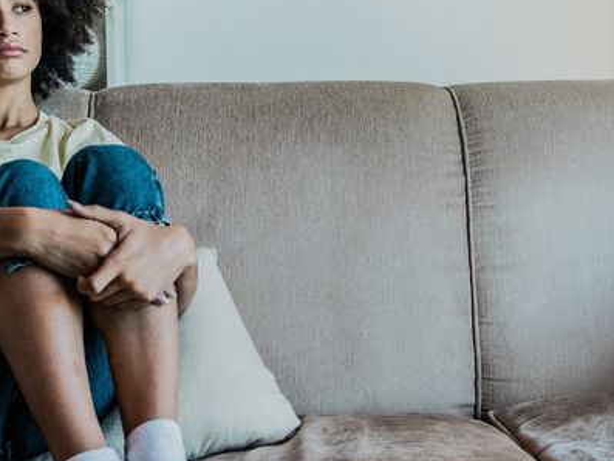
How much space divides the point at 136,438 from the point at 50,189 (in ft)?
0.99

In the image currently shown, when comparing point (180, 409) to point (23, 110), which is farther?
point (23, 110)

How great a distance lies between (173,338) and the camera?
123 centimetres

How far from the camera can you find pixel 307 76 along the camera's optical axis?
261 centimetres

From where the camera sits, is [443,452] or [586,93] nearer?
[443,452]

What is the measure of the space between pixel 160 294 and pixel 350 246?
0.47m

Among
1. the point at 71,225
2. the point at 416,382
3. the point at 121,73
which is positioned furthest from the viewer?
the point at 121,73

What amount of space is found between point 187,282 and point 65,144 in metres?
0.37

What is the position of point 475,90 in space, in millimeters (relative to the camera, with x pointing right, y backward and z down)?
(265, -1783, -222)

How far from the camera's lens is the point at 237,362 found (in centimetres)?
142

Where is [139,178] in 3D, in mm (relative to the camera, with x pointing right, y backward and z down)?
(-201, -1320, -62)

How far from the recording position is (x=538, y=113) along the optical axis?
5.69ft

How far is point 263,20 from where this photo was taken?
2.60 m

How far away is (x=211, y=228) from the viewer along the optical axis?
5.28ft

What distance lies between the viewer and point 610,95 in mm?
1775

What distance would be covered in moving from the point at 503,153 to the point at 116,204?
26.3 inches

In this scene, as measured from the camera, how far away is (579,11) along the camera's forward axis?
2.66m

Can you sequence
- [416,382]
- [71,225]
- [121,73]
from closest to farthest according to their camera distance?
[71,225]
[416,382]
[121,73]

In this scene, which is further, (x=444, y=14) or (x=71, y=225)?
(x=444, y=14)

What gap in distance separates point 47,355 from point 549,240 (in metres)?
0.84

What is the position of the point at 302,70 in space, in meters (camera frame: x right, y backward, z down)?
(-0.01, -2.61, -0.38)

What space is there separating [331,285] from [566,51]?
130cm

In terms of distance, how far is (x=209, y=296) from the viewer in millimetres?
1462
